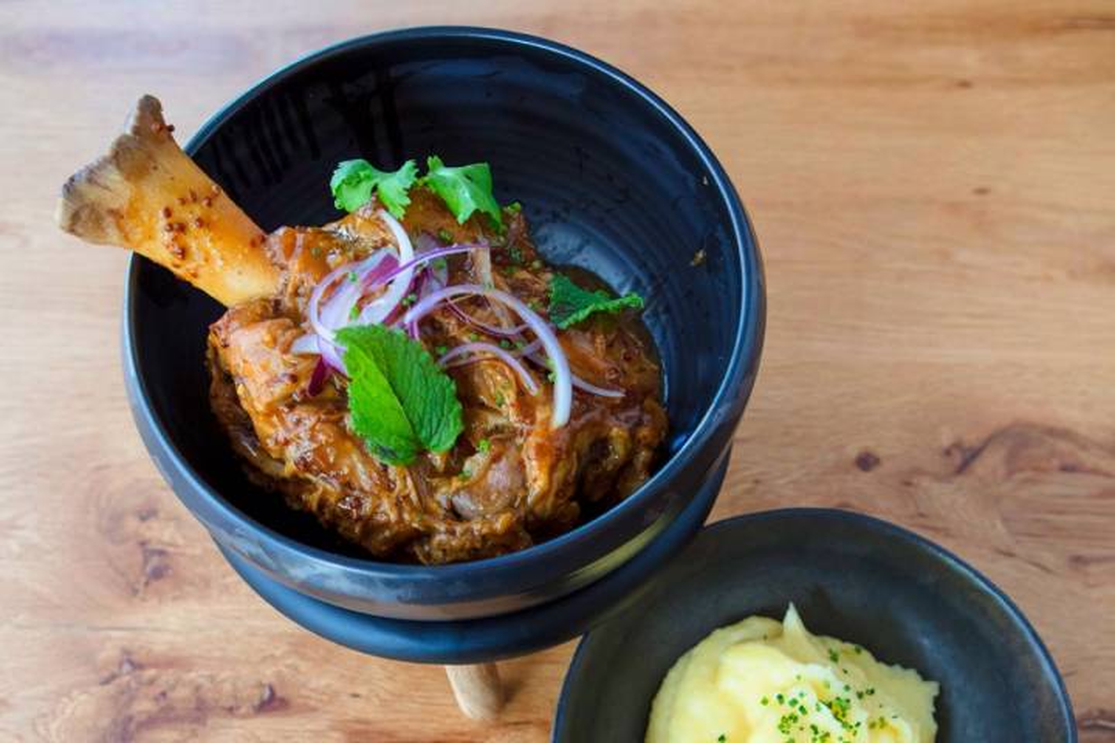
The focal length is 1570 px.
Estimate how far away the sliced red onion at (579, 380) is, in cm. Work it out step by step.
Endpoints: (530, 349), (610, 397)
Actual span ≈ 2.5 cm
Apparent span = √((610 − 530)² + (397 − 349)²) = 93 px
Depth = focal length × actual span / apparent span = 1570 × 2.5 / 93 = 42.2 cm
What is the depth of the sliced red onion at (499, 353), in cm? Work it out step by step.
Endpoints: (441, 357), (540, 391)
Actual span ≈ 2.8 cm
Apparent span = √((540 − 441)² + (391 − 357)²) = 105 px
Depth = focal length × actual span / apparent span = 1570 × 2.8 / 105 = 41.9 cm
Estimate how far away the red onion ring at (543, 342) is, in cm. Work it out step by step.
Endpoints: (409, 307), (570, 415)
Actual span ≈ 5.2 cm
Apparent span = √((570 − 409)² + (415 − 307)²) = 194 px
Depth = focal length × actual span / apparent span = 1570 × 5.2 / 194 = 42.1 cm
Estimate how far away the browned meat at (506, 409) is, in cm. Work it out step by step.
Endpoints: (211, 381), (662, 381)
Actual span ≈ 11.9 cm
Apparent span = 662 − 211 = 451 px
Depth = focal length × actual span / apparent span = 1570 × 11.9 / 451 = 41.4 cm
